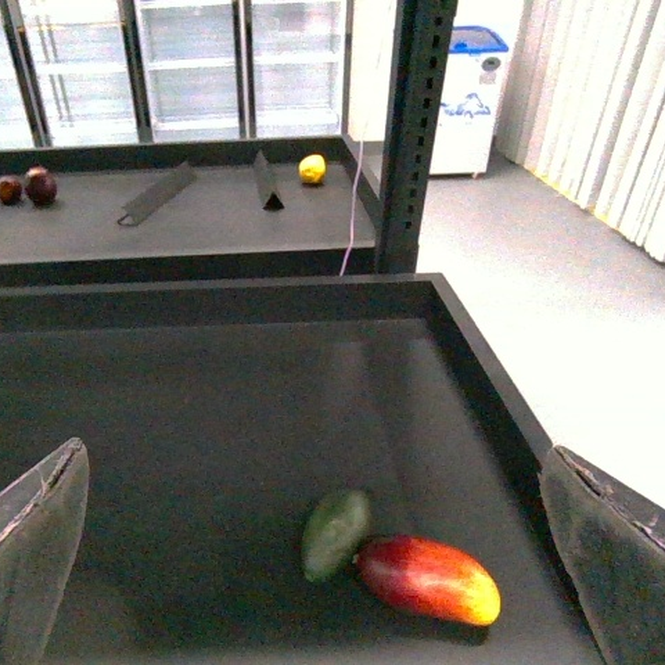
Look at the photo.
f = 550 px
The distance from the camera to the green fruit at pixel [334, 534] is 49 cm.
A grasp on the green fruit at pixel [334, 534] requires a jaw opening of about 5 cm.
At full length, the green fruit at pixel [334, 534] measures close to 10 cm.
distance from the red-orange fruit at pixel [430, 579] to the green fruit at pixel [334, 534] is roughly 9 cm
